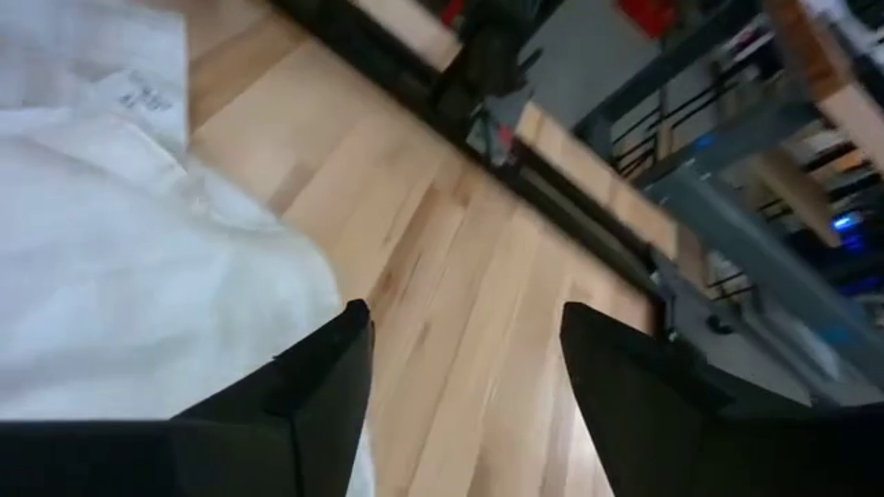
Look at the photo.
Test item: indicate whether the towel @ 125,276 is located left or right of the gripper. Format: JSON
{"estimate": "left"}
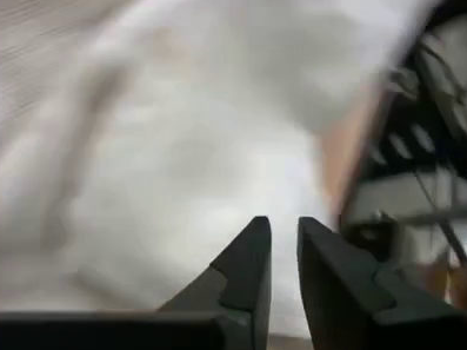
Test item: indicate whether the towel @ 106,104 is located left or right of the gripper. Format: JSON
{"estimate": "left"}
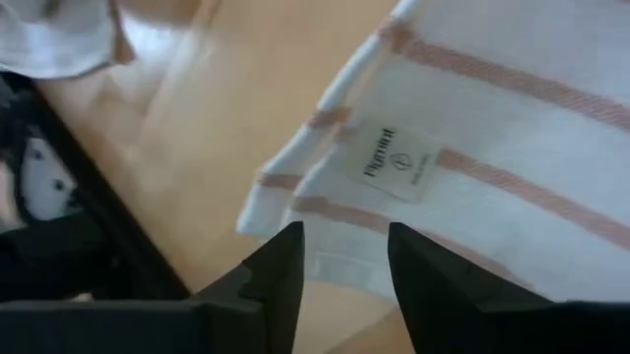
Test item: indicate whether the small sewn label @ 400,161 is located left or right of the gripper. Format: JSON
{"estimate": "right"}
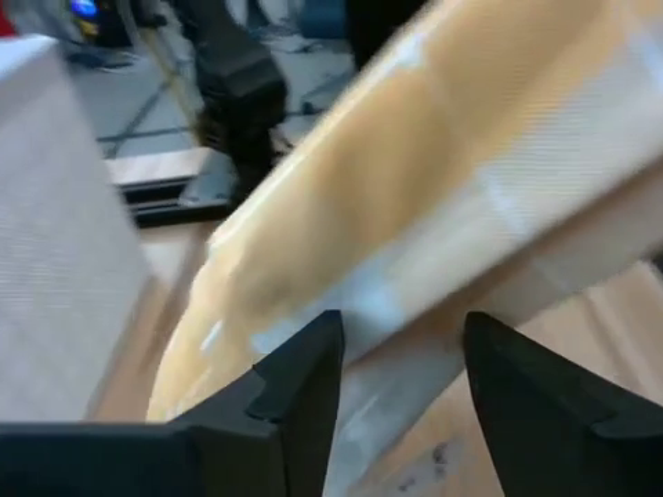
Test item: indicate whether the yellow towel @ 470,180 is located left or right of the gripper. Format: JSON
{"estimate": "right"}
